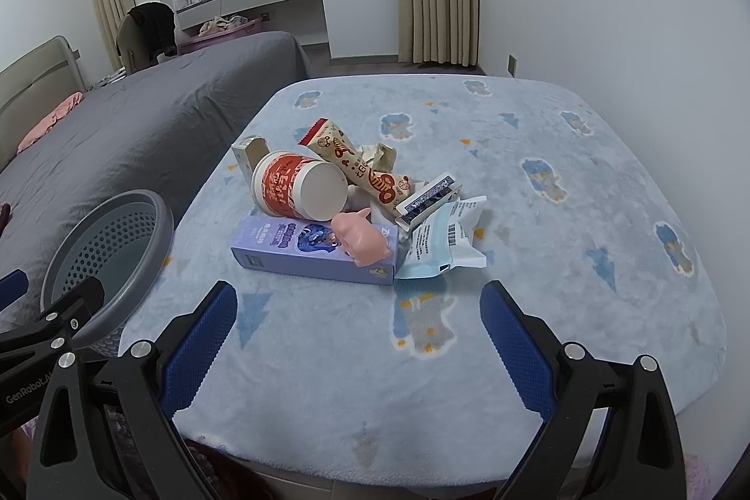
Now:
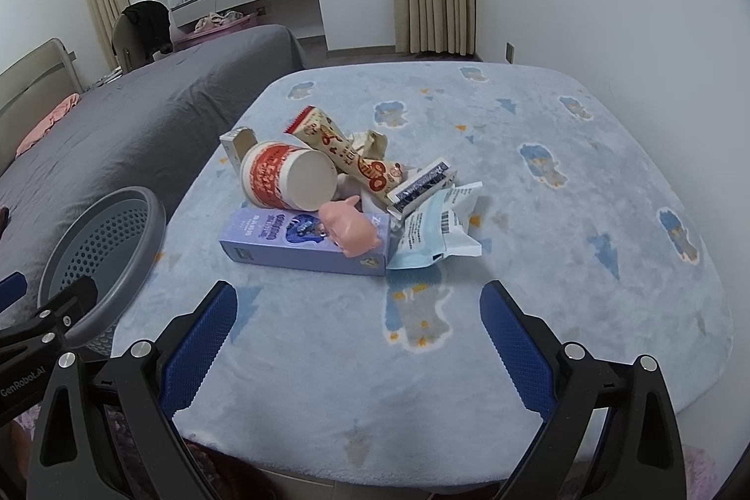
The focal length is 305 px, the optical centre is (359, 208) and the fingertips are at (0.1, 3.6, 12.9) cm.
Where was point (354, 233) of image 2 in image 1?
[366, 244]
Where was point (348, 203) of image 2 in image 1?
[360, 214]
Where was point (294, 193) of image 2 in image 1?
[307, 203]
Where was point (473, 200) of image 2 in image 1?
[478, 213]
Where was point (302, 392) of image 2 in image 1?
[310, 396]
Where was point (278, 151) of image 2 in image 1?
[291, 162]
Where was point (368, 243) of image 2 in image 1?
[379, 254]
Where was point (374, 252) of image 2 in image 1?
[383, 263]
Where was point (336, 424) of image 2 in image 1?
[343, 426]
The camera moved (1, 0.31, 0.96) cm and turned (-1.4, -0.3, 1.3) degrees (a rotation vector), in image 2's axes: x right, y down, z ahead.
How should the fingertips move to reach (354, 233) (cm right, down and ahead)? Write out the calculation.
Match in image 1: (366, 244)
Lens distortion: small
With the camera's turn undone = (366, 244) rotated by (1.4, 0.3, -1.3) degrees = (368, 236)
Disparity in x = 368 - 354 = 14 px
Pixels from centre = 368 - 359 = 9 px
Depth = (focal length · move right - pixels from centre · move ahead) / disparity = (305 · 1 - 9 · 0.96) / 14 = (305 - 8.64) / 14 = 296.36 / 14 = 21.2 cm
Right of the camera = (x - centre x) · depth / focal length = (354 - 359) · 21.2 / 305 = -0.3 cm
Down from the camera = (y - centre y) · depth / focal length = (233 - 208) · 21.2 / 305 = 1.7 cm
From the fingertips = (right, down, depth) - fingertips = (-0.3, 1.7, 21.2) - (0.1, 3.6, 12.9) = (-0.4, -1.9, 8.3) cm
Between the fingers? no
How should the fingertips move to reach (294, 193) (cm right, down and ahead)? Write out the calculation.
Match in image 1: (307, 203)
Lens distortion: too large to triangulate
Depth ≈ 24.8 cm
Right of the camera = (x - centre x) · depth / focal length = (294 - 359) · 24.8 / 305 = -5.3 cm
Down from the camera = (y - centre y) · depth / focal length = (193 - 208) · 24.8 / 305 = -1.2 cm
From the fingertips = (right, down, depth) - fingertips = (-5.3, -1.2, 24.8) - (0.1, 3.6, 12.9) = (-5.4, -4.8, 11.9) cm
Between the fingers? no
